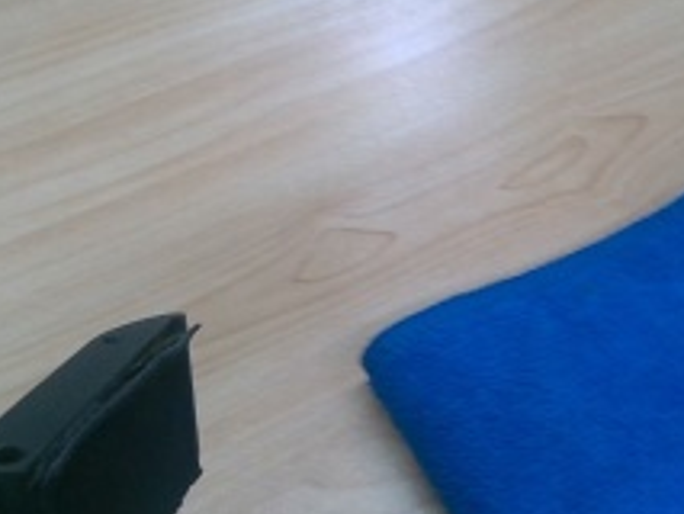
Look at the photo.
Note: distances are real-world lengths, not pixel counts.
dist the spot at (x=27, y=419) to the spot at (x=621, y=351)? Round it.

14 centimetres

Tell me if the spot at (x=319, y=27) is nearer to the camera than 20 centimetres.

no

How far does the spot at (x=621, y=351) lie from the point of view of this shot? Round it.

17 centimetres

